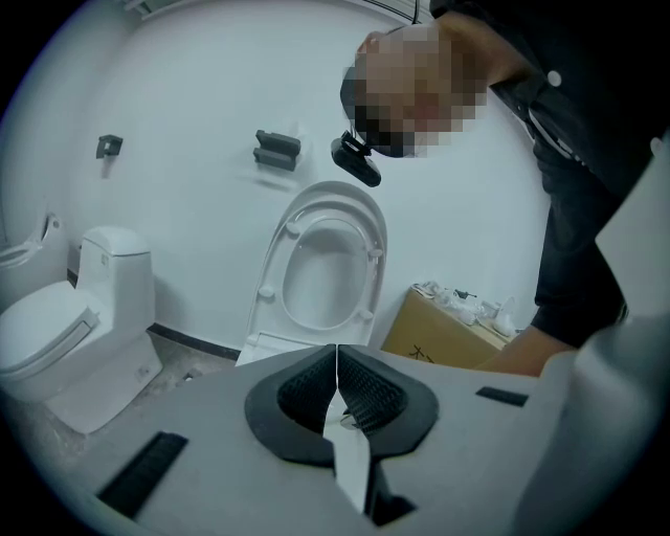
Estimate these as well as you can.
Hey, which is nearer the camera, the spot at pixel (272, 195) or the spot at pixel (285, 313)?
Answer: the spot at pixel (285, 313)
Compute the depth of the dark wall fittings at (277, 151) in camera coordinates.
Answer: 0.523 m
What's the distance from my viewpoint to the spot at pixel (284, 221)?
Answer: 0.427 m
